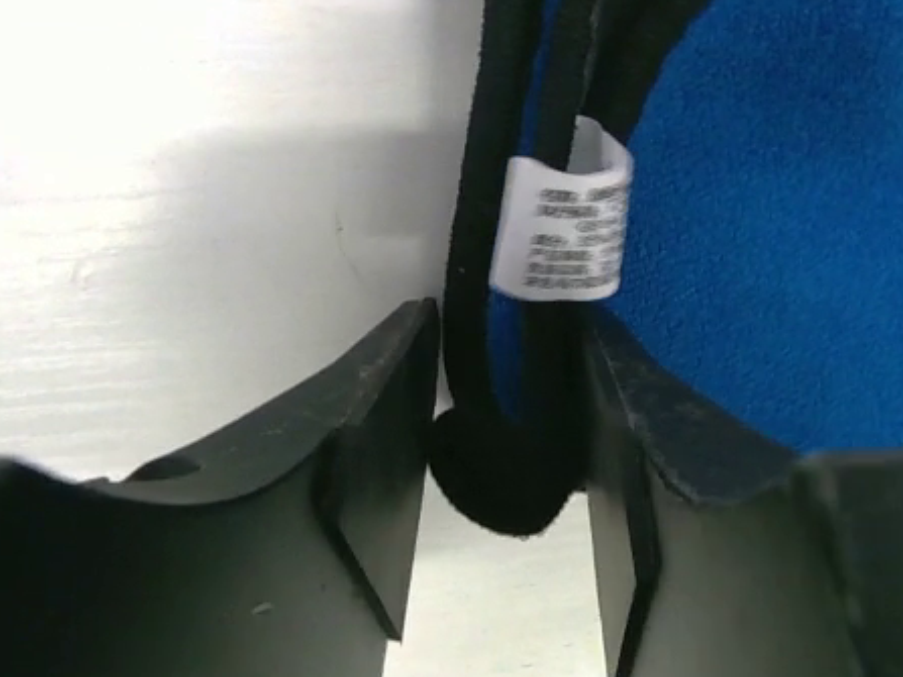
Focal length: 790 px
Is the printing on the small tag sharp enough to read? no, it's too blurry
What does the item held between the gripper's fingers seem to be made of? soft fabric
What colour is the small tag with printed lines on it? white
tool tip to the blue towel at 893,140, distance please
(in inches) Roughly is fine. Straight-line range from the fingertips to the blue towel at 893,140: 3 inches.
